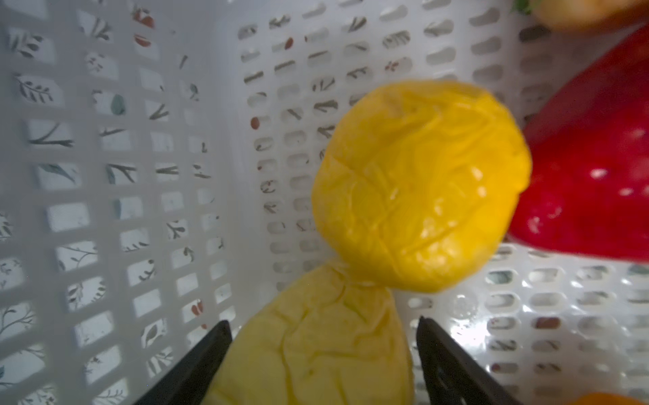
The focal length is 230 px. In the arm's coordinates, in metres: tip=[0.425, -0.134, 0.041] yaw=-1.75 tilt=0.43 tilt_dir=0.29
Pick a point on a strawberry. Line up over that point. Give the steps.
Strawberry: pixel (582, 210)
Where the gripper would land: (330, 309)
Error right in the picture ≈ 0.074 m
Error up in the picture ≈ 0.051 m
Picture right, in the arm's axes = (cos(yaw), sin(yaw)) = (cos(-1.75), sin(-1.75)) = (-0.178, -0.984)
Picture up, in the arm's axes = (-sin(yaw), cos(yaw)) = (0.984, -0.178)
Move = error right × picture right + error up × picture up = 0.074 × (-0.178, -0.984) + 0.051 × (0.984, -0.178) = (0.037, -0.082) m
Goal = tip + move = (0.425, -0.134) + (0.037, -0.082) = (0.462, -0.216) m
Distance to move = √(0.037² + (-0.082)²) = 0.090 m
Lined up to begin with (within 0.02 m)? 0.090 ≥ 0.02, so no
